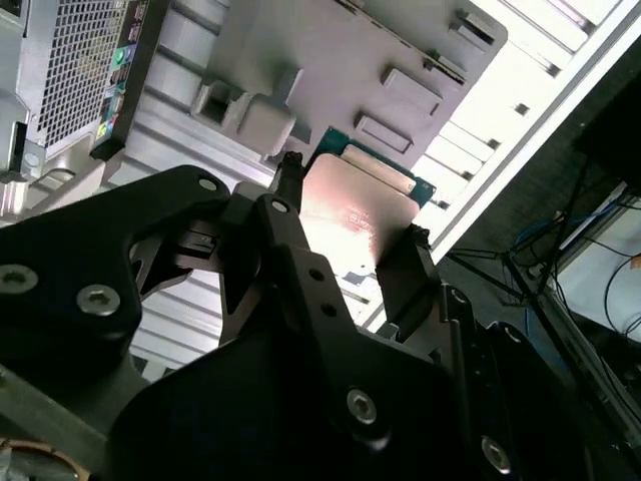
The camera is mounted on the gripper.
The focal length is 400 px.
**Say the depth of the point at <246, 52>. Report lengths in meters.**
0.349 m

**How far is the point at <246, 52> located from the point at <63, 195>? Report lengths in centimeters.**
19.2 cm

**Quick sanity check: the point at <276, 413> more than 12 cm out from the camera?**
nope

